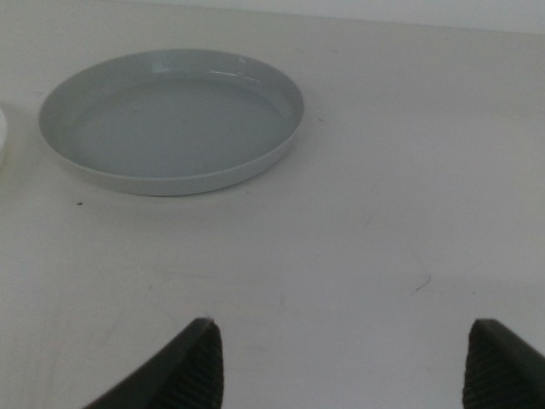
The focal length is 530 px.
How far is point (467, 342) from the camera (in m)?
0.274
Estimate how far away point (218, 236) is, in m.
0.323
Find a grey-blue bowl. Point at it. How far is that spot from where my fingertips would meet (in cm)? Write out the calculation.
Where the fingertips would meet: at (349, 353), depth ~ 11.9 cm
Grey-blue bowl: at (172, 117), depth ~ 41.3 cm
Ahead = object depth - fingertip depth = 41.3 - 11.9 = 29.4 cm
Right of the fingertips ~ -12.0 cm
Down from the fingertips ~ -10.4 cm
Straight-line distance = sqrt(ahead**2 + right**2 + down**2) = sqrt(29.4**2 + (-12.0)**2 + (-10.4)**2) = 33.4 cm
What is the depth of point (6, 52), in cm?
48.6
